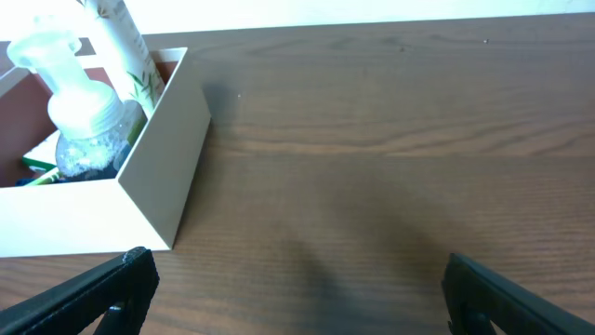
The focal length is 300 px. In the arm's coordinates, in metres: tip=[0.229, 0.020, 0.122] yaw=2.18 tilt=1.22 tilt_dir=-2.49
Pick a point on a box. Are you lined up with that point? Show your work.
Box: at (110, 215)
Going straight down, the gripper lands: below the image
Error right in the image ≈ -0.143 m
Error up in the image ≈ 0.085 m
Image right, in the arm's axes = (cos(yaw), sin(yaw)) = (cos(2.18), sin(2.18)) = (-0.572, 0.820)
Image up, in the arm's axes = (-sin(yaw), cos(yaw)) = (-0.820, -0.572)
Move = error right × image right + error up × image up = -0.143 × (-0.572, 0.820) + 0.085 × (-0.820, -0.572) = (0.012, -0.166) m
Target = tip + move = (0.229, 0.020) + (0.012, -0.166) = (0.241, -0.146) m
Length of the move = √(0.012² + (-0.166)²) = 0.166 m
Lined up (within 0.02 m)? 0.166 ≥ 0.02, so no
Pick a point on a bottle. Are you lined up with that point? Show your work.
Bottle: at (116, 40)
Going straight down, the gripper lands: below the image
Error right in the image ≈ -0.158 m
Error up in the image ≈ 0.220 m
Image right, in the arm's axes = (cos(yaw), sin(yaw)) = (cos(2.18), sin(2.18)) = (-0.572, 0.820)
Image up, in the arm's axes = (-sin(yaw), cos(yaw)) = (-0.820, -0.572)
Move = error right × image right + error up × image up = -0.158 × (-0.572, 0.820) + 0.220 × (-0.820, -0.572) = (-0.090, -0.255) m
Target = tip + move = (0.229, 0.020) + (-0.090, -0.255) = (0.139, -0.235) m
Length of the move = √((-0.090)² + (-0.255)²) = 0.270 m
Lined up (within 0.02 m)? 0.270 ≥ 0.02, so no
